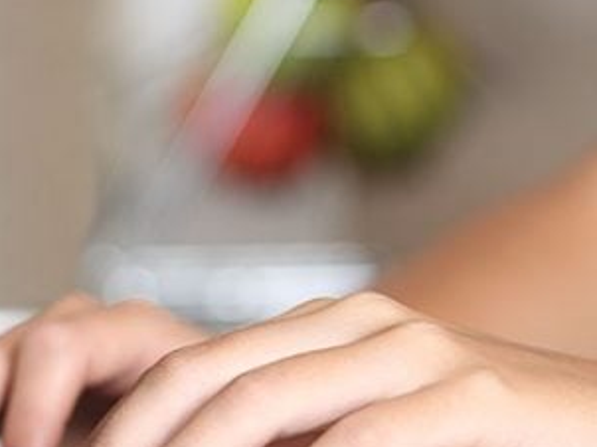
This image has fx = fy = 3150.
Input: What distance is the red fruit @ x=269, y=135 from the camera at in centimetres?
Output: 203 centimetres
